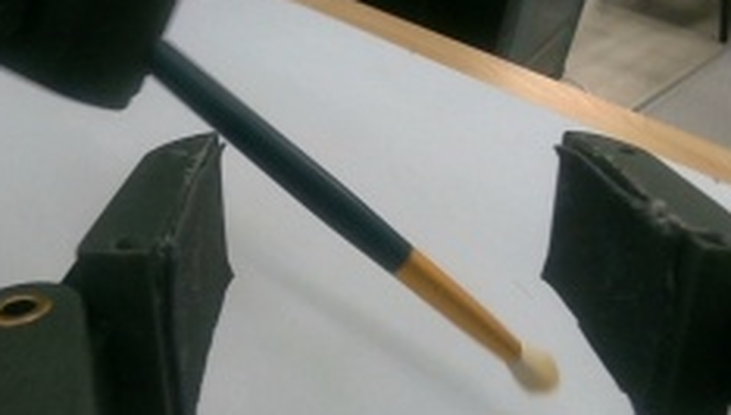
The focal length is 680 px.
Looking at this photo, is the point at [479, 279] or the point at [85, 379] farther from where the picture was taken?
The point at [479, 279] sits farther back.
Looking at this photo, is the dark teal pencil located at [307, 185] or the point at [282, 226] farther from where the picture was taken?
The point at [282, 226] sits farther back.
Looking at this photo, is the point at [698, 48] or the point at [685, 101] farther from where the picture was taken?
The point at [698, 48] sits farther back.
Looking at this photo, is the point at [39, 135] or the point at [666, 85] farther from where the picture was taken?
The point at [666, 85] sits farther back.
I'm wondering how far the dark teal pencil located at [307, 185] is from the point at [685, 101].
About 2.449 m apart.
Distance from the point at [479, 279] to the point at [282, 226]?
0.081 m
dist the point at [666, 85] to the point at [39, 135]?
Best guess: 2.458 m.
